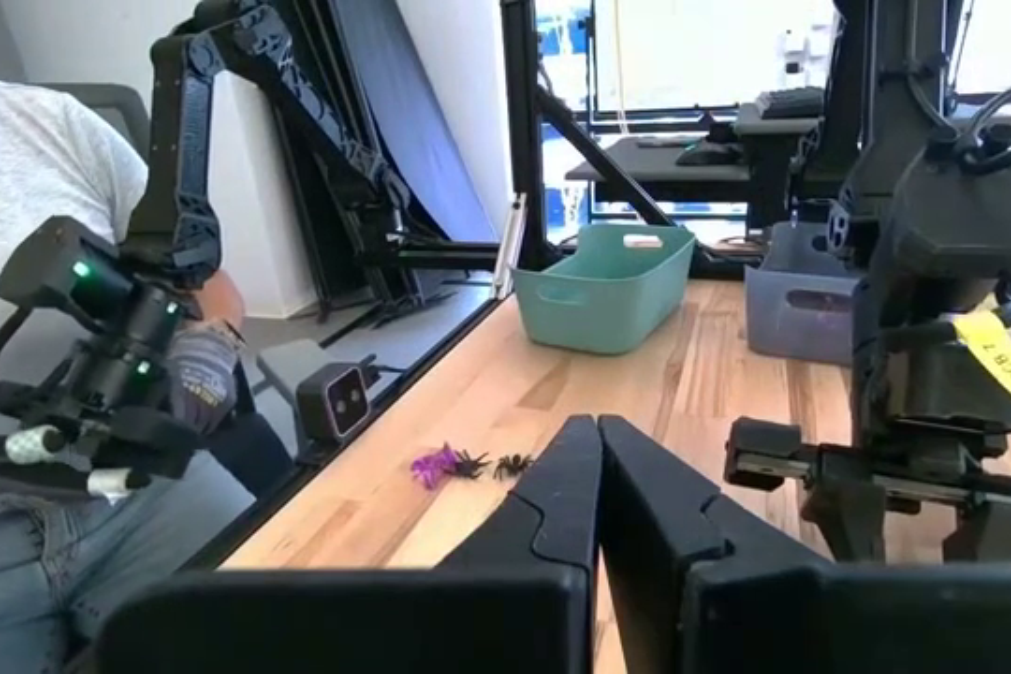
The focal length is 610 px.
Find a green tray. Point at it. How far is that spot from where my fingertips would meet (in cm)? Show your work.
Where the fingertips would meet: at (603, 442), depth ≈ 10.9 cm
Green tray: at (594, 302), depth ≈ 54.3 cm
Forward = object depth - fingertip depth = 54.3 - 10.9 = 43.4 cm
Right of the fingertips ≈ 3.4 cm
Down from the fingertips ≈ -5.0 cm
Distance = sqrt(forward^2 + right^2 + down^2) = sqrt(43.4^2 + 3.4^2 + (-5.0)^2) = 43.8 cm
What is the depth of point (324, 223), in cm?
301.9
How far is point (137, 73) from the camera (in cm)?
268.0
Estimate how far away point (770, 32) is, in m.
2.766
